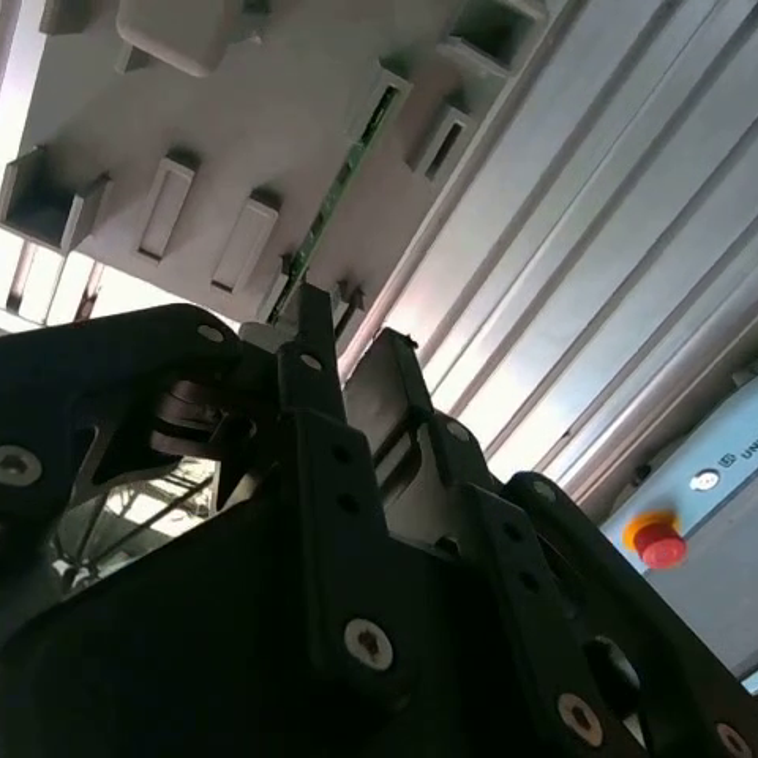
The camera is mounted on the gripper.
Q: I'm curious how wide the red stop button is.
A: The red stop button is roughly 2.7 cm across.
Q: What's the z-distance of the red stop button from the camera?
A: In this image, the depth of the red stop button is roughly 38.9 cm.
